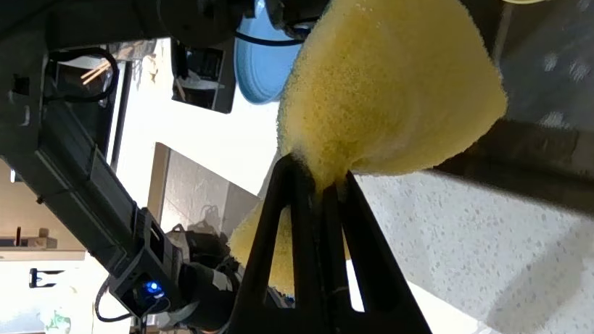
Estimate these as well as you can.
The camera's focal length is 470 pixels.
Point [127, 252] has a depth from the camera of 0.52 m.
Comparing how far point [170, 304] and point [580, 235] are from the camera, the farther is point [170, 304].
Looking through the camera, point [508, 168] is about 0.56 m away.
Point [576, 227] lies at a distance from point [172, 60] of about 0.88 m.
As the crow flies, point [580, 235] to point [127, 93] is 1.28 m.
